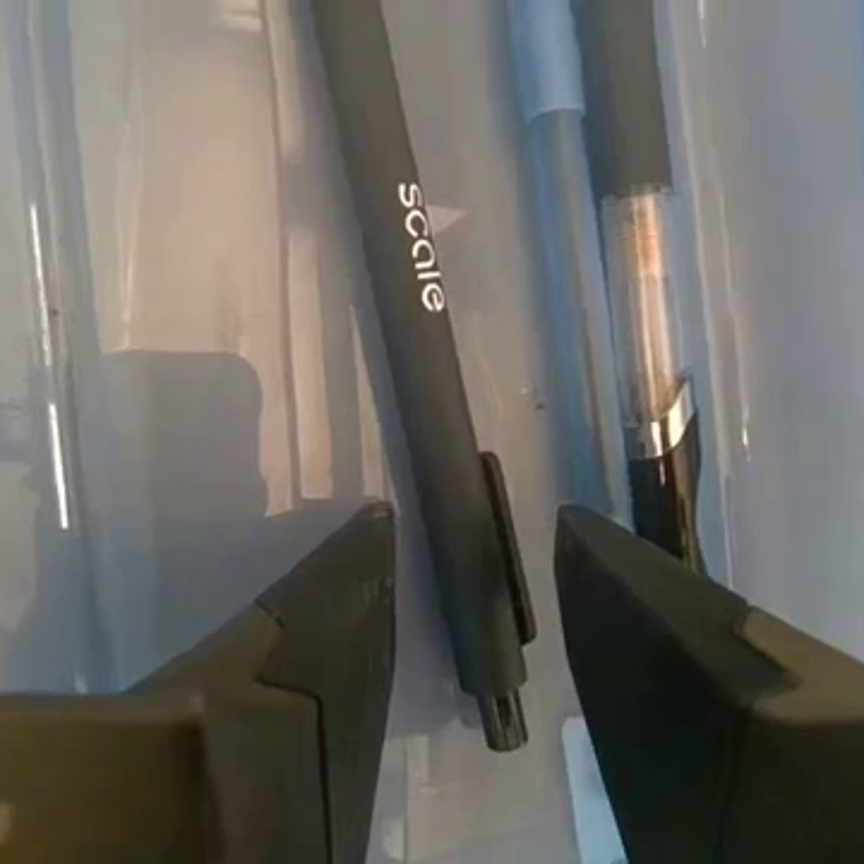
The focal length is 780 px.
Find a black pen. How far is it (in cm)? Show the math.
Location: (637, 123)
Edges: (608, 289), (672, 282)
Apparent span = sqrt((672 - 608)^2 + (289 - 282)^2) = 64 px
Physical span ≈ 1.1 cm
Distance = focal length * physical span / apparent span = 780 * 1.1 / 64 = 13.4 cm
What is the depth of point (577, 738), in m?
0.129
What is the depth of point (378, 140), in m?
0.110
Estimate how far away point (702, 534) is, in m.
0.135
